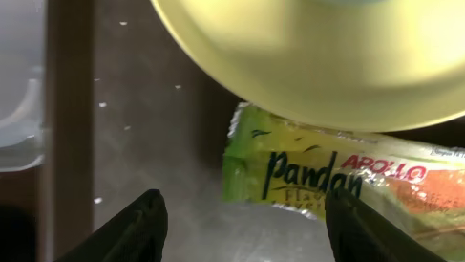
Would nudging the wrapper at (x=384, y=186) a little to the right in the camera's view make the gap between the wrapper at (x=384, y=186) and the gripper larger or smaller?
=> larger
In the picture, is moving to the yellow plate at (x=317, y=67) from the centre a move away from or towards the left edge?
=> away from
